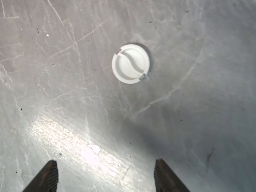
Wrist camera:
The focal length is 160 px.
Q1. The white plug at (130, 63), left of the hand or right of it?
A. left
B. right
A1. B

Q2. Distance from the jaw tips to the white plug at (130, 63) along the approach axis?
A. 5.7 cm
B. 8.4 cm
A2. B

Q3. End effector frame, image vertical: up or down toward the white plug at (130, 63)?
A. down
B. up
A3. B

